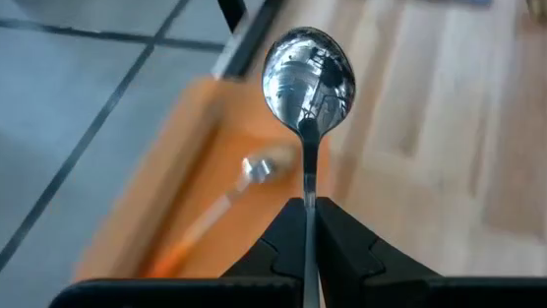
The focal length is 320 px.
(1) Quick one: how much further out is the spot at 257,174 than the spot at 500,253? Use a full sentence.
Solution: The depth of the spot at 257,174 exceeds that of the spot at 500,253 by 6.5cm.
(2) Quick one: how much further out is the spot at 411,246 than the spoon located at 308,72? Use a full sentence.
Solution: The depth of the spot at 411,246 exceeds that of the spoon located at 308,72 by 11.4cm.
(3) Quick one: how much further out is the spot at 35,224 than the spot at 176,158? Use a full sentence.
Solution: The depth of the spot at 35,224 exceeds that of the spot at 176,158 by 120.9cm.
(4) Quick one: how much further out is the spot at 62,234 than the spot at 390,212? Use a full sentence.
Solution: The depth of the spot at 62,234 exceeds that of the spot at 390,212 by 117.8cm.
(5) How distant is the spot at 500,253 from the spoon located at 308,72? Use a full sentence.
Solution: The direct distance between the spoon located at 308,72 and the spot at 500,253 works out to 19.4cm.
